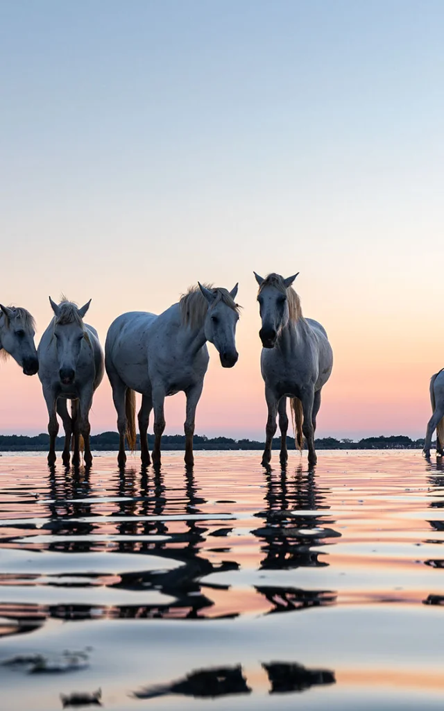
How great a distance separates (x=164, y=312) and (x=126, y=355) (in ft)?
3.91

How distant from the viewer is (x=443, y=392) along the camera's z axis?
19.0 m

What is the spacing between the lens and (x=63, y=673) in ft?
6.23

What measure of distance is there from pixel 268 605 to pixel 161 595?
1.29 ft

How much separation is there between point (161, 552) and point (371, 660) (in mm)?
1855

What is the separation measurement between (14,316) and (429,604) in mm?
11455

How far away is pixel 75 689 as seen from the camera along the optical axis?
1.78 meters

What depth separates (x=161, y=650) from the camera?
2.08m

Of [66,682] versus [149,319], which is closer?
[66,682]

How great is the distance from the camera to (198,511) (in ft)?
18.6

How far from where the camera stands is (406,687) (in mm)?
1812

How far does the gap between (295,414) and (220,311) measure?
4.49m

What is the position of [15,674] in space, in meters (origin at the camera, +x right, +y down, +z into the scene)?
(-0.49, 0.75, 1.88)

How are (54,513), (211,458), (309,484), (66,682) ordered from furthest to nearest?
(211,458) > (309,484) > (54,513) > (66,682)

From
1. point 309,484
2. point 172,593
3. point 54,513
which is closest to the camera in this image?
point 172,593

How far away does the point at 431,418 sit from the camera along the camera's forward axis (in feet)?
63.7

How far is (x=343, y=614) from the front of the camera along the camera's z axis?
8.19 ft

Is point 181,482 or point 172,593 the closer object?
point 172,593

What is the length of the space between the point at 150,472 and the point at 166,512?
20.3ft

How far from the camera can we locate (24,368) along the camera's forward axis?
522 inches

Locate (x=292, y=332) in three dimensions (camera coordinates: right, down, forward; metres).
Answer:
(1.15, -0.37, 12.99)

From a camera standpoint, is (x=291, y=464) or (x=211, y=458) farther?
(x=211, y=458)

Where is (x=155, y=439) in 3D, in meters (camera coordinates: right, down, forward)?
(-1.02, 1.30, 12.26)
